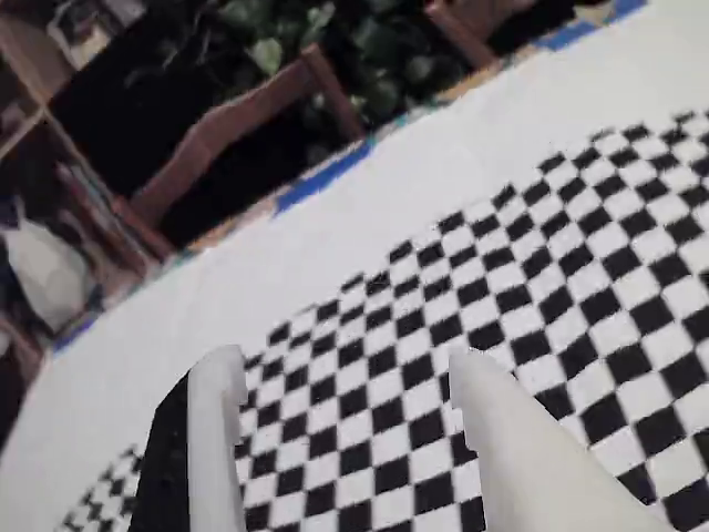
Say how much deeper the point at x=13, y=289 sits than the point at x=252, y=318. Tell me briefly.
It's 61.5 centimeters deeper.
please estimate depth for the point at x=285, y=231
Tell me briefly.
Roughly 56.6 centimeters from the viewpoint.
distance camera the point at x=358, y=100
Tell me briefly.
Roughly 101.4 centimeters from the viewpoint.
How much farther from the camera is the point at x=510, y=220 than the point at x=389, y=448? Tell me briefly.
Around 9.8 centimeters deeper.
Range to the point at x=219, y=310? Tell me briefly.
50.9 centimeters.
